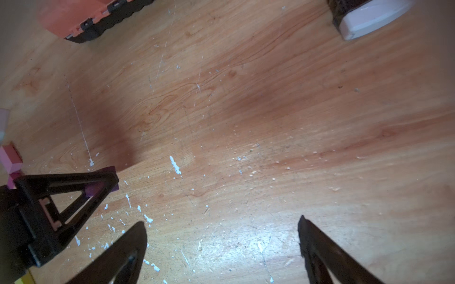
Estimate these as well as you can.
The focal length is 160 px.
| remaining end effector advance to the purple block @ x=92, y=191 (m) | 0.078 |
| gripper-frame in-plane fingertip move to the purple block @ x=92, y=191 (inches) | left by 6.1, down by 1.9 |
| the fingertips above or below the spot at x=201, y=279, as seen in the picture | above |
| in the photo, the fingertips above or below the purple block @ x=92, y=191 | below |
